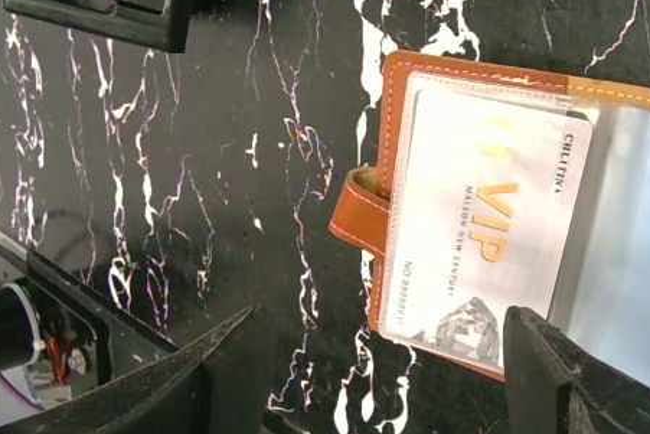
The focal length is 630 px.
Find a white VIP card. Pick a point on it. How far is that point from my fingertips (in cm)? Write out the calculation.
Where the fingertips would meet: at (384, 320), depth: about 14.9 cm
White VIP card: at (490, 163), depth: about 18.9 cm
Forward = object depth - fingertip depth = 18.9 - 14.9 = 4.0 cm
Right of the fingertips: about 3.0 cm
Down from the fingertips: about -4.2 cm
Total distance = sqrt(forward^2 + right^2 + down^2) = sqrt(4.0^2 + 3.0^2 + (-4.2)^2) = 6.5 cm
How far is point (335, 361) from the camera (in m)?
0.284
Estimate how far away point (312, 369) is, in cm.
29.5
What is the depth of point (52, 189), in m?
0.432
